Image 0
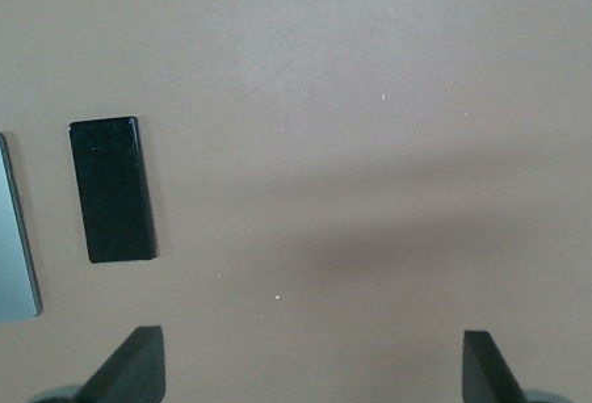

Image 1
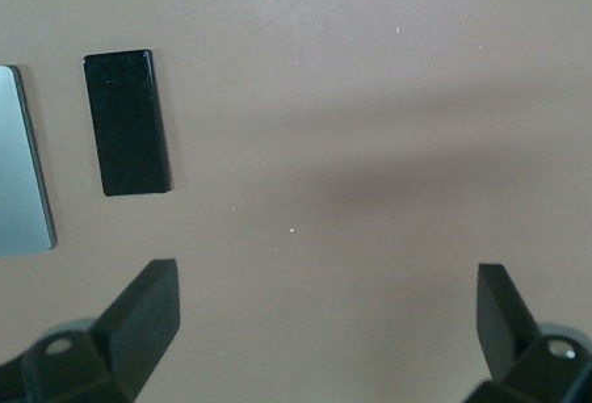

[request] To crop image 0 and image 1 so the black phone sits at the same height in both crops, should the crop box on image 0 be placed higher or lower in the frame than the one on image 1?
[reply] lower
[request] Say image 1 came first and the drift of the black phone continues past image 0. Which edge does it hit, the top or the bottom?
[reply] the bottom
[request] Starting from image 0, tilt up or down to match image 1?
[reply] down
